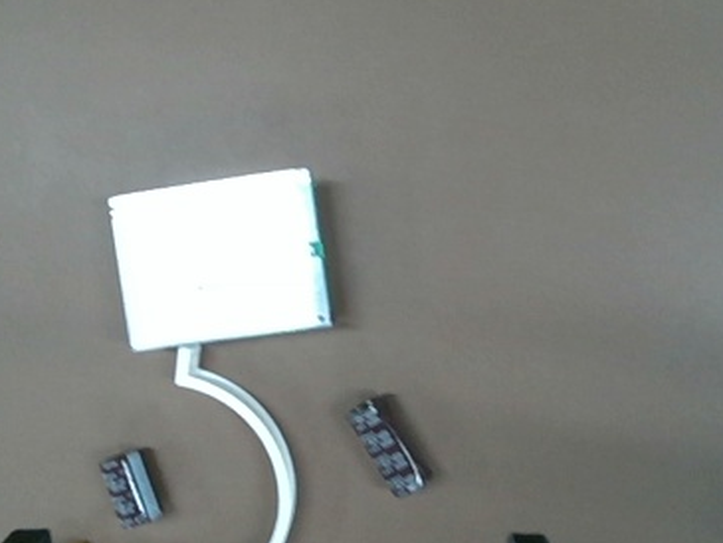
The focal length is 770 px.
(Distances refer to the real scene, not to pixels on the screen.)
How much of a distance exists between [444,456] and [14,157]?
1.174 feet

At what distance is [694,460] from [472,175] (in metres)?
0.233

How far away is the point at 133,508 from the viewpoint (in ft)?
1.624

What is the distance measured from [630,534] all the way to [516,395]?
0.385ft

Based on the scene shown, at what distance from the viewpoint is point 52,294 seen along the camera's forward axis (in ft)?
1.714

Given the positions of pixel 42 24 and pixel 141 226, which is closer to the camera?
pixel 141 226

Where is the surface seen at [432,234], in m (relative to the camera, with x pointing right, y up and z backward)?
(0.046, 0.024, -0.506)

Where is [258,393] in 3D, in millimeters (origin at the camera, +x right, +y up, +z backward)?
(-70, -82, -516)

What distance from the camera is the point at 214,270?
0.477 m

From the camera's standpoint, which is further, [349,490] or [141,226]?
[349,490]

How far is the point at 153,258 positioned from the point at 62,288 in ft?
0.295

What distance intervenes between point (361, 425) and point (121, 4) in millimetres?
323

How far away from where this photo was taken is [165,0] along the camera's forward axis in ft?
1.679

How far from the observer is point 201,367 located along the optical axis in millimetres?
517

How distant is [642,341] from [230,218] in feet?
0.900

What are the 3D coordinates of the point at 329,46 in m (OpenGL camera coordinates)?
(-0.021, 0.148, -0.506)

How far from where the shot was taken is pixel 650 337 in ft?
1.641

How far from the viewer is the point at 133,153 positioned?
1.694 ft

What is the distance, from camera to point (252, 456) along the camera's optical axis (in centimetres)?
51.8

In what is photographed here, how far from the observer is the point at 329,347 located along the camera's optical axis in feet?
1.681
